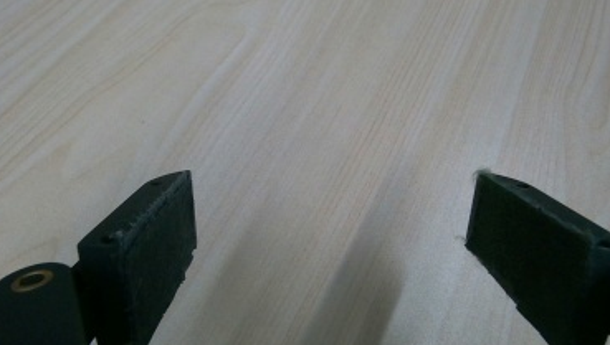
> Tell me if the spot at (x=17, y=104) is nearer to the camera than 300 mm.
yes
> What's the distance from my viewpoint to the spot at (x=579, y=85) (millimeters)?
approximately 169 mm
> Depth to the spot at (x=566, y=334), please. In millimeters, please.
approximately 68 mm
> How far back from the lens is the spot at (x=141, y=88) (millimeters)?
approximately 150 mm
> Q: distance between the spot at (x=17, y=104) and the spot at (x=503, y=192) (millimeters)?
approximately 175 mm
